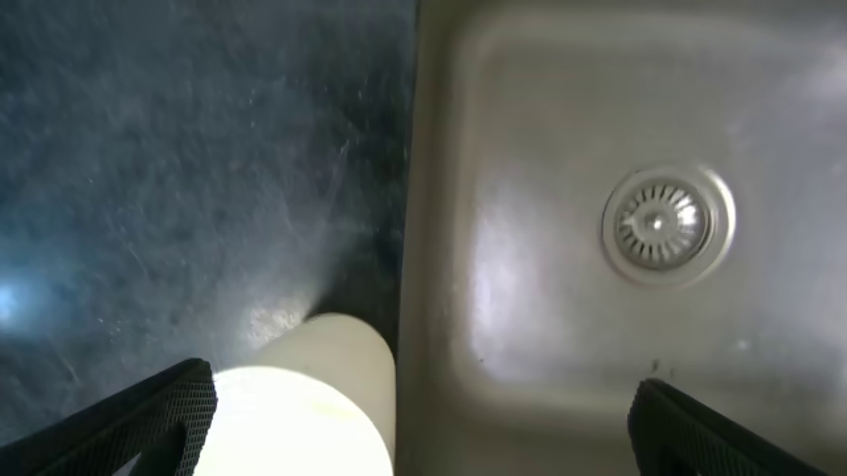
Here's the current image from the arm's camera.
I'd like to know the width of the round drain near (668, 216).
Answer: roughly 12.0 centimeters
